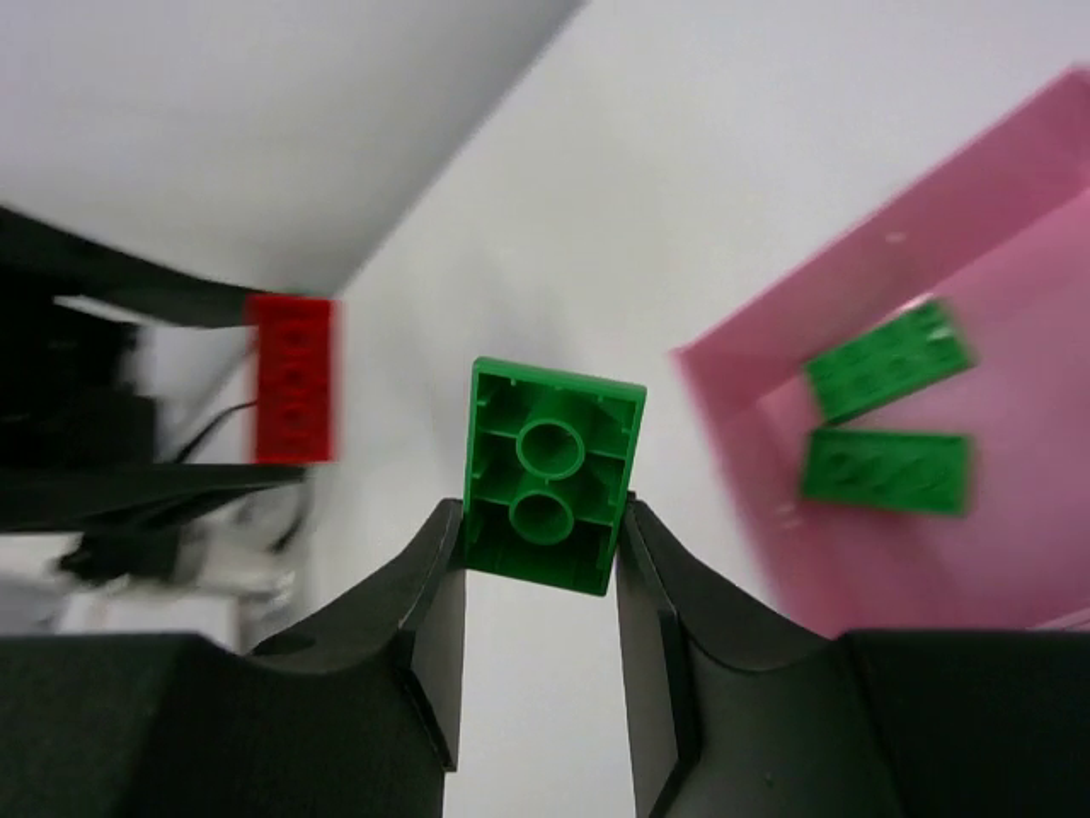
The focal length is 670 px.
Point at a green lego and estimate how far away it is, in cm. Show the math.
Pixel: (554, 433)
Opposite edges: (467, 462), (626, 491)
Apparent size = sqrt((626 - 467)^2 + (491 - 462)^2) = 162 px
Real size: about 3.2 cm
Distance = focal length * real size / apparent size = 670 * 3.2 / 162 = 13.2 cm
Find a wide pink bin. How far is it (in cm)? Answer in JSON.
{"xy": [990, 234], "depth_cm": 27.1}
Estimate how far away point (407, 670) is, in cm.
7.6
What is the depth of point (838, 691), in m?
0.04
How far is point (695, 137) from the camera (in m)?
0.42
